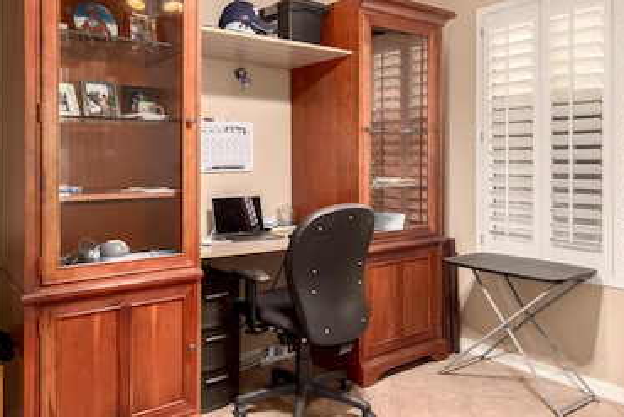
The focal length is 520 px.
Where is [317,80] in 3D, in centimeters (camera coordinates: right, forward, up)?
(4, 326, 82)

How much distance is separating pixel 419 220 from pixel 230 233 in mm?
1234

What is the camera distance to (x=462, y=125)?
3584 mm

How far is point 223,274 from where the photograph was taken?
2844mm

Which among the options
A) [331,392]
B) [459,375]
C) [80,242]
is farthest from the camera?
[459,375]

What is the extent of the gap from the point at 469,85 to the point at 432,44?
0.41 meters

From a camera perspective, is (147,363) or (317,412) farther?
(317,412)

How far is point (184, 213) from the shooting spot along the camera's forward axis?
2.36 m

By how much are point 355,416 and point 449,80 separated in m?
2.30

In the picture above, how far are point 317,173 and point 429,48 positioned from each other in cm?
110

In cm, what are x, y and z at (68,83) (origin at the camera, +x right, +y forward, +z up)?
(-103, 212, 53)

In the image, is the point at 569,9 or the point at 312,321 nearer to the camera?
the point at 312,321

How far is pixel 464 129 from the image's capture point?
357 cm

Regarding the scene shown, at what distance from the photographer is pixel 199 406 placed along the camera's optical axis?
2.50 metres

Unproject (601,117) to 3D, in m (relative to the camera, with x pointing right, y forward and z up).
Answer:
(1.58, 2.87, 0.51)

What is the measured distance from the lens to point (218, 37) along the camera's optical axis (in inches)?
106

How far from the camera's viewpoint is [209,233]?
3.15 metres

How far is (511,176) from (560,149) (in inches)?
13.5

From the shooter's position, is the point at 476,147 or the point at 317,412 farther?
the point at 476,147

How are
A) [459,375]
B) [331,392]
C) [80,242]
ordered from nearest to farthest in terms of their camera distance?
[80,242] → [331,392] → [459,375]

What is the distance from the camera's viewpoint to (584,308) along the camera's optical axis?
3.04 meters

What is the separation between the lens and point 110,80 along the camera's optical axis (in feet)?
7.65

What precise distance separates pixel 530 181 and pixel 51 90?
8.79ft
